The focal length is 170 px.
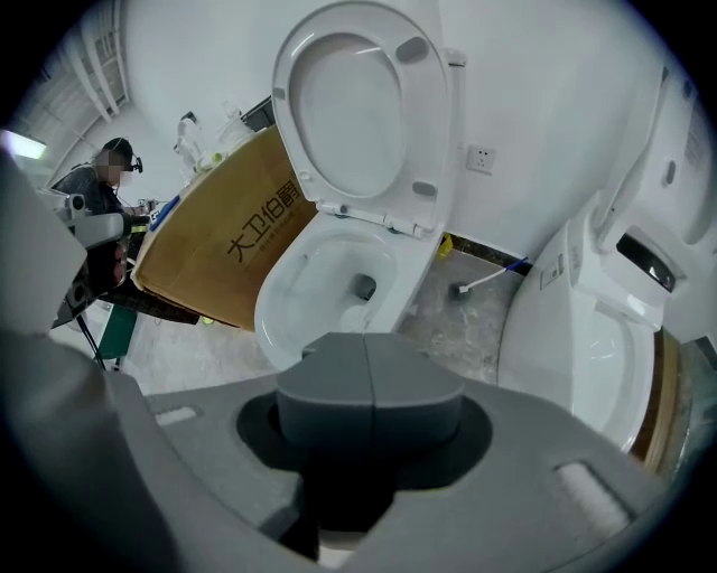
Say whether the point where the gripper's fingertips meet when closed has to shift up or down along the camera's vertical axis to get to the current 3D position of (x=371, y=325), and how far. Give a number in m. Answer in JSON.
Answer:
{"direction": "down", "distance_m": 0.027}

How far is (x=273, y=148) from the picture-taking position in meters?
0.44

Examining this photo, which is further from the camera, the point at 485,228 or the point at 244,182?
the point at 485,228

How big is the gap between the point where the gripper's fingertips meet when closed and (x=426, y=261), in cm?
29.1

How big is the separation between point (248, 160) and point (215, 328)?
1.08m

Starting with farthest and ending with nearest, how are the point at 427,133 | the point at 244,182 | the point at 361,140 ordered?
the point at 244,182
the point at 361,140
the point at 427,133

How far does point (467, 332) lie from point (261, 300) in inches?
28.56

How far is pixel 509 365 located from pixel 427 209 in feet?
2.00

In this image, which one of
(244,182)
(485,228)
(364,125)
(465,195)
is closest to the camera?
(364,125)

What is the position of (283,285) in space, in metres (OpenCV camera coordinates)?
(-0.219, 0.010, 0.454)

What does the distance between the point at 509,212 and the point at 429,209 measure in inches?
17.65

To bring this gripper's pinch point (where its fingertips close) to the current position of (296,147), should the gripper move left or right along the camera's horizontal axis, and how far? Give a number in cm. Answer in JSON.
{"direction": "left", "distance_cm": 14.1}

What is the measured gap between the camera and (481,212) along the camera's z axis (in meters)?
0.53

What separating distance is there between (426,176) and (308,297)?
0.44 metres

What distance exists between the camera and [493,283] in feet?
2.11

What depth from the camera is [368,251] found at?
48.9 cm

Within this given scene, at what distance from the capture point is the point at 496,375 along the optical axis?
0.49 meters

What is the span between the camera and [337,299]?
0.56 meters

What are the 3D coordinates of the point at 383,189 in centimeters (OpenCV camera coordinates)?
(4.3, -17.6, 29.6)

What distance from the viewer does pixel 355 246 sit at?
50.2 cm

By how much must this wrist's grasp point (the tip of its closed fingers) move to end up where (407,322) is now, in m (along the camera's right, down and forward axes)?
(0.196, 0.114, 0.563)

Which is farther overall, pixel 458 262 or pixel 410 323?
pixel 458 262

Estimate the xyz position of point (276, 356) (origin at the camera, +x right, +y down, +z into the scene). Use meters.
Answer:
(-0.187, 0.164, 0.333)

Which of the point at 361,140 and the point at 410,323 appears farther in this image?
the point at 410,323

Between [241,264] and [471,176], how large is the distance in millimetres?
839

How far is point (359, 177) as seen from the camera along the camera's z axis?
32.2 cm

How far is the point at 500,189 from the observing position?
415 millimetres
